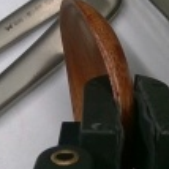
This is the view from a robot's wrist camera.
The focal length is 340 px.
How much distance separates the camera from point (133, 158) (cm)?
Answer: 8.5cm from the camera.
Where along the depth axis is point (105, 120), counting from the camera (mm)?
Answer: It's roughly 76mm from the lens.
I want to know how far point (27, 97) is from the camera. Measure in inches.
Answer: The camera is 5.3in from point (27, 97).
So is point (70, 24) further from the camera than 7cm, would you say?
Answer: yes
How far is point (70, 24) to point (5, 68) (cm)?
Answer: I get 3.7cm.
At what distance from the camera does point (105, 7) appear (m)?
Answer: That's 0.143m.
